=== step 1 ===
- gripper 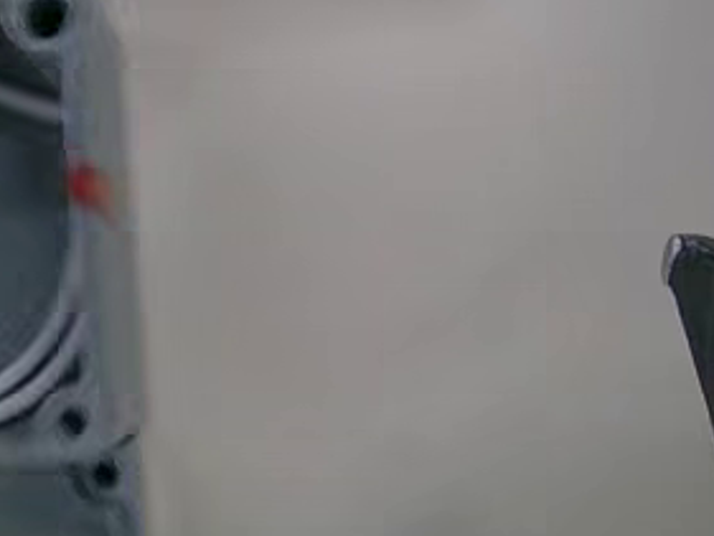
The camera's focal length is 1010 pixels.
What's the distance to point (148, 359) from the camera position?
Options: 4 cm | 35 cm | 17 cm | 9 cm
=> 17 cm
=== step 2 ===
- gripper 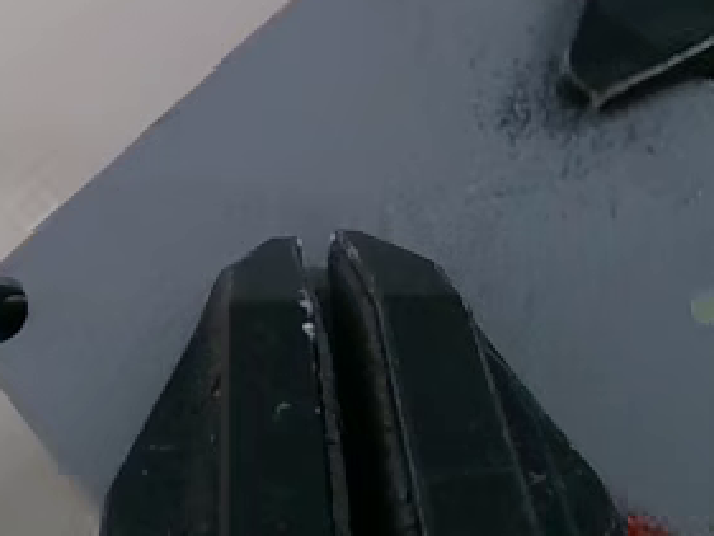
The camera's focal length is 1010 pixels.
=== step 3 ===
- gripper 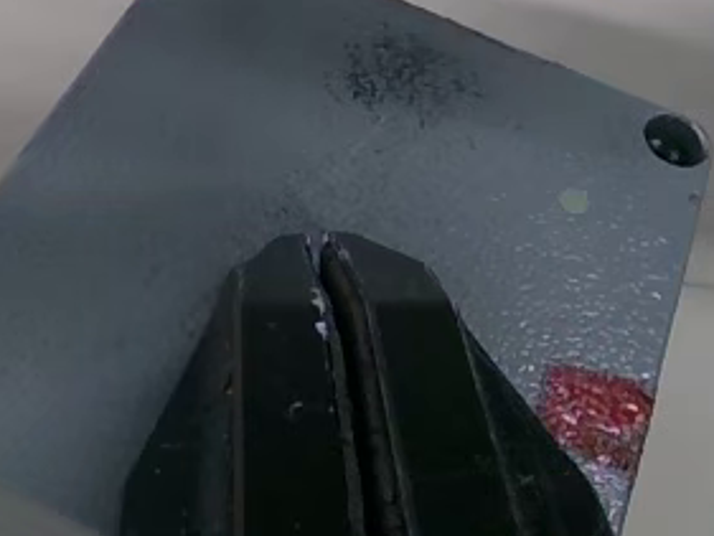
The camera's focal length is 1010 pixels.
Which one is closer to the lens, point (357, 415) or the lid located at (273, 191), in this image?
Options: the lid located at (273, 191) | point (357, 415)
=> point (357, 415)
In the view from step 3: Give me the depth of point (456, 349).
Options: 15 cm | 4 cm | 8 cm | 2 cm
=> 8 cm
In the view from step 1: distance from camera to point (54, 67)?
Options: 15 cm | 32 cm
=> 15 cm
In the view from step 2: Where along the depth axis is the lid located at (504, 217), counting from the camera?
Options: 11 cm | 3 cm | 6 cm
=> 11 cm
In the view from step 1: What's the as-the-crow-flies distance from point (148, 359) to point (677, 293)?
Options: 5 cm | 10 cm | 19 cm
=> 10 cm
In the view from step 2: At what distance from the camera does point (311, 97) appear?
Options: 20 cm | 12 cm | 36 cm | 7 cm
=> 12 cm
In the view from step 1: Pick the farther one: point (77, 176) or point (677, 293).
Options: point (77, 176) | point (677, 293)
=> point (77, 176)
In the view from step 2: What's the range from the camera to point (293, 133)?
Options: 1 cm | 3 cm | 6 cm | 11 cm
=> 11 cm
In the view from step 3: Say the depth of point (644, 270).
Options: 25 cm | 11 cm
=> 11 cm
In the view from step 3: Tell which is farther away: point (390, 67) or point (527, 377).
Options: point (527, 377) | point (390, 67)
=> point (390, 67)
